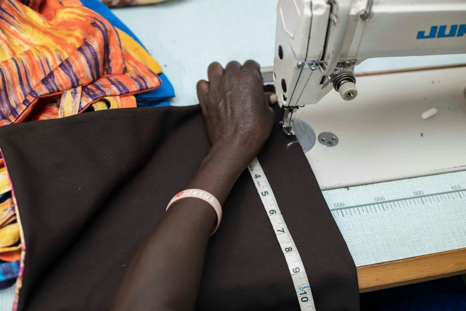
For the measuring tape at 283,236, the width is 0.016 meters.
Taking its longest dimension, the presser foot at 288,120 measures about 0.038 meters.
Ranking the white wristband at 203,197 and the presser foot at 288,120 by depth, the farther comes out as the presser foot.
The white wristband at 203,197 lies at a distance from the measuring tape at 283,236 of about 0.105 meters.
